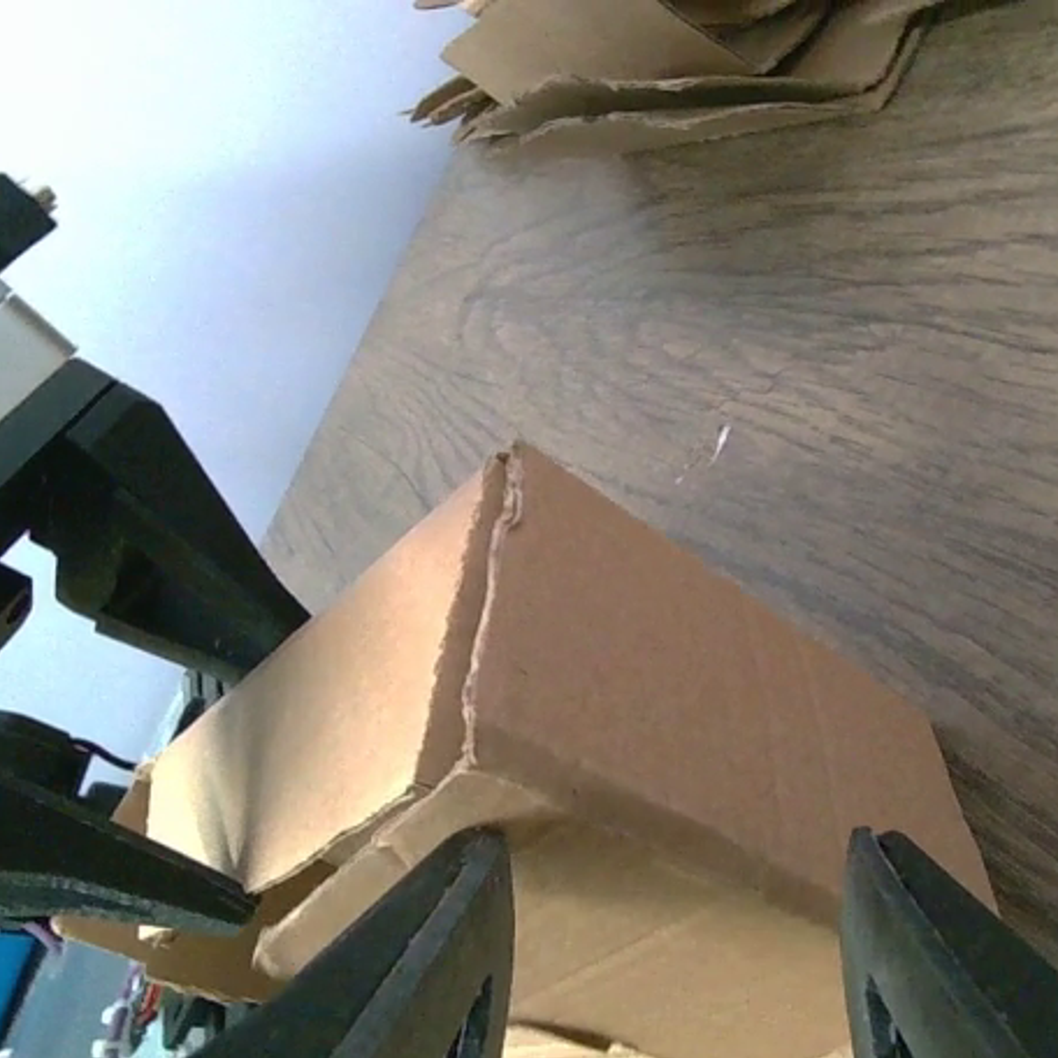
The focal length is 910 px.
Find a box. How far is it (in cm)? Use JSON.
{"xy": [539, 671], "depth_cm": 9.9}
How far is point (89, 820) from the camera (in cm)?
15.0
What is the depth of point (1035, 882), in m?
0.140
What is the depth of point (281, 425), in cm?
71.6
